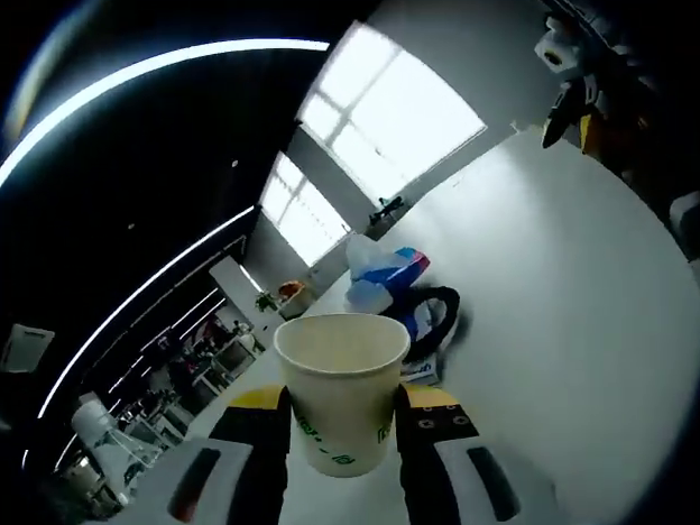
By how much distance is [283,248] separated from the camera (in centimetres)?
481.7

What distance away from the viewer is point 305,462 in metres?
0.179

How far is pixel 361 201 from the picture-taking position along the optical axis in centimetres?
296.5

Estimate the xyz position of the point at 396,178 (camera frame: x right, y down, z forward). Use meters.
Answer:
(0.525, -0.952, 2.545)

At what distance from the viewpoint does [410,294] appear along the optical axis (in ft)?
1.080

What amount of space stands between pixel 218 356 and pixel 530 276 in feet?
9.139

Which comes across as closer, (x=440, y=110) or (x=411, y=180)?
(x=440, y=110)

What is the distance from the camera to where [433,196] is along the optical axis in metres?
1.395

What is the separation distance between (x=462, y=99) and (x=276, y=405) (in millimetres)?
2336

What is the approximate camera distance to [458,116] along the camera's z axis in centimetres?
168.1

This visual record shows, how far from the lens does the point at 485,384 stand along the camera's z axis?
0.141 m

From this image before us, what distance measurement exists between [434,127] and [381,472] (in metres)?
2.425

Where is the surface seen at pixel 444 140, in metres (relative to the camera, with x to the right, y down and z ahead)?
(0.898, -1.174, 1.923)

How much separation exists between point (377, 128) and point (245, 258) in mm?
4672

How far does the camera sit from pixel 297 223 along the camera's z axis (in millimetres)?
4113

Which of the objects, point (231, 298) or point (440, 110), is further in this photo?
point (231, 298)

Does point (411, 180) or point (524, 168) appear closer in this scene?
point (524, 168)

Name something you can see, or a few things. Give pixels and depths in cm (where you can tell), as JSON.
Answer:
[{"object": "white tabletop", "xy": [577, 330]}, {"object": "cream paper cup", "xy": [340, 387], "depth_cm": 8.1}, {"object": "blue tissue pack", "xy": [380, 274], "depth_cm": 33.7}]
